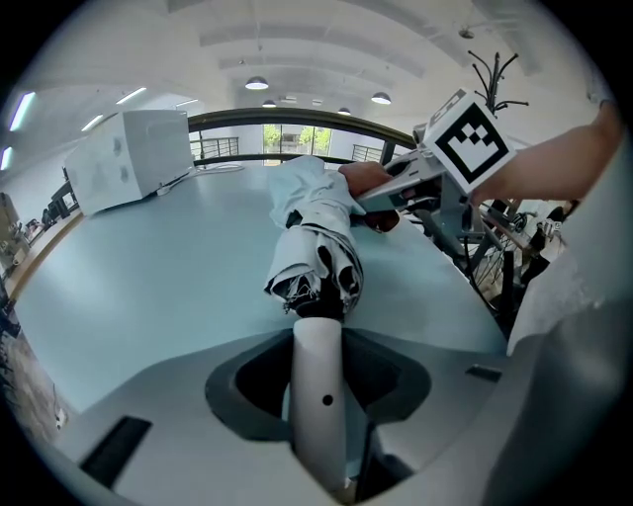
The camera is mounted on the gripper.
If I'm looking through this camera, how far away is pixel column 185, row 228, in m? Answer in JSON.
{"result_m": 0.198}
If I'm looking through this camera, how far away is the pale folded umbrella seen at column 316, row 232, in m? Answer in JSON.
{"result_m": 0.104}
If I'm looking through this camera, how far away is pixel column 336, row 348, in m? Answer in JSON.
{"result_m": 0.083}
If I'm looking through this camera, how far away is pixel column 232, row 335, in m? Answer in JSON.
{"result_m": 0.101}
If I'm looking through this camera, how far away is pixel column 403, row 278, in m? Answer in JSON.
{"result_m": 0.165}
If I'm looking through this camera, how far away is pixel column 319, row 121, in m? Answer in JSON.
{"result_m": 0.577}
